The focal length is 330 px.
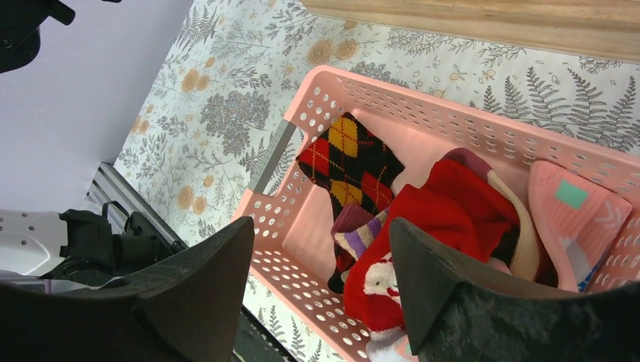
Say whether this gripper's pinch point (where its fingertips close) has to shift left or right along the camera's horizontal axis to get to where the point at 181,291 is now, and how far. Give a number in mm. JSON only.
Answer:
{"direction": "left", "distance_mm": 32}

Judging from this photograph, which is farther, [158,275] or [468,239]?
[468,239]

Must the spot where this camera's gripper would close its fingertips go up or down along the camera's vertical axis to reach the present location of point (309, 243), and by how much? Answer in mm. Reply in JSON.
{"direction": "down", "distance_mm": 50}

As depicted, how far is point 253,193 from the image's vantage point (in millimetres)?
332

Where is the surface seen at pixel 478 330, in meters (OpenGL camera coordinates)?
(0.031, -0.029, -0.065)

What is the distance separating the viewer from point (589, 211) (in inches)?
9.12

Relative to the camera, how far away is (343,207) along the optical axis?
295mm

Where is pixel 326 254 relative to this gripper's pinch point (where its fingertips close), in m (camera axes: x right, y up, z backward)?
(0.004, -0.059, -0.213)

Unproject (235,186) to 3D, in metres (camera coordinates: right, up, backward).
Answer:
(-0.124, -0.003, -0.465)

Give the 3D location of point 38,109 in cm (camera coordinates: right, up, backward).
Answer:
(-51.5, 13.6, -58.3)

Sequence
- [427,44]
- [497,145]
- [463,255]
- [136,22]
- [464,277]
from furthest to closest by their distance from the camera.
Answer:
[136,22] > [427,44] > [497,145] > [463,255] > [464,277]

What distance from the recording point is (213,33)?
582mm

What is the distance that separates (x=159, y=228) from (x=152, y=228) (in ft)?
0.041

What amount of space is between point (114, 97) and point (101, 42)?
0.345 ft

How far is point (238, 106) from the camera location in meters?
0.502

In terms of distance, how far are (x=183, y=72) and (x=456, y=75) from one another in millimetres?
490

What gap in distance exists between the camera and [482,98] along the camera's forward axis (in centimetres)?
31.7

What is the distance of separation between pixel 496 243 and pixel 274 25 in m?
0.448

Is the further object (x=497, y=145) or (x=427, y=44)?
(x=427, y=44)

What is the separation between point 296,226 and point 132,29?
551 mm

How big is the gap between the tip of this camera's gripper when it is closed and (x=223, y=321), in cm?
6.0

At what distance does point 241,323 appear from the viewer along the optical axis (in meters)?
0.406

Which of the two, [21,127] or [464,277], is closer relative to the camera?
[464,277]

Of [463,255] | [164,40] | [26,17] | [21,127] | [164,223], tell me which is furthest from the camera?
[164,40]

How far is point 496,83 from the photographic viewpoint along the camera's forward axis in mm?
313

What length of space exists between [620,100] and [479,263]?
0.902 ft

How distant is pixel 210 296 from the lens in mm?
94
